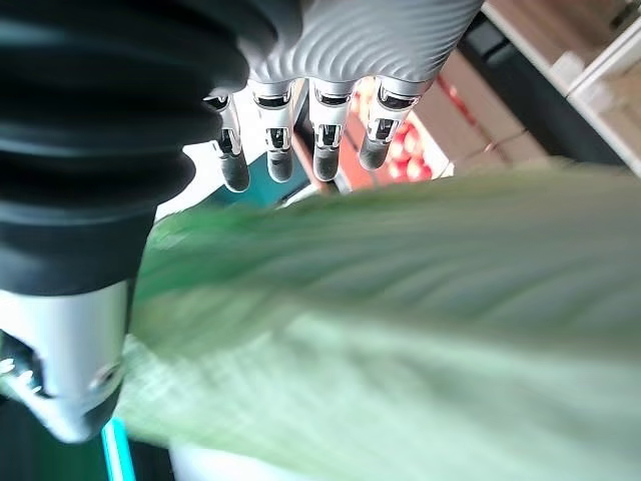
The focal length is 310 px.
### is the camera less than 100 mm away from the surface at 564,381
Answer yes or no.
yes

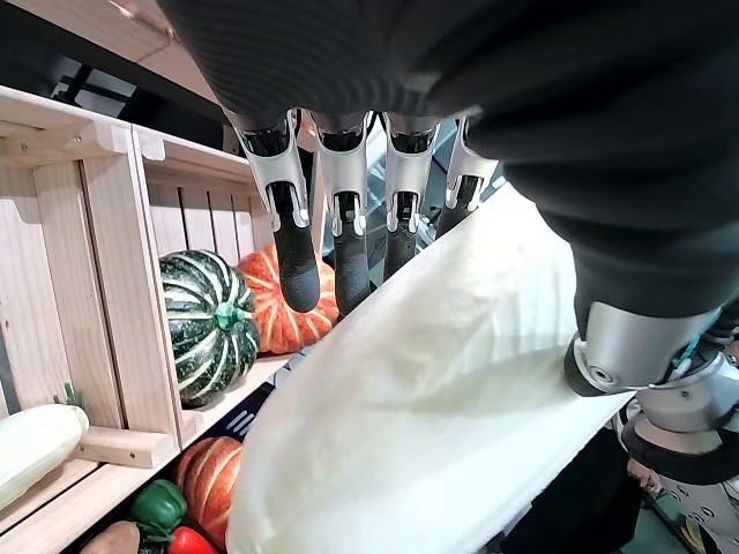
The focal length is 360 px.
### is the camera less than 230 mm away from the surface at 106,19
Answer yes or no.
no

